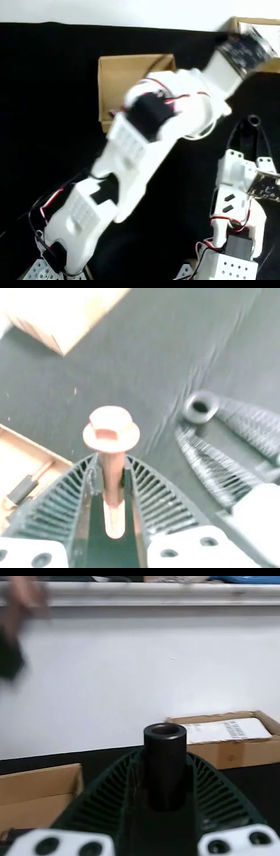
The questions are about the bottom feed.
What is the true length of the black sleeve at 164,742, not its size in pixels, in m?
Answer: It's about 0.04m long.
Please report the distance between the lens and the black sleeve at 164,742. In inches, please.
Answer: I'd say 5in.
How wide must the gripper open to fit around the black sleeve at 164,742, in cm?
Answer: Close to 2cm.
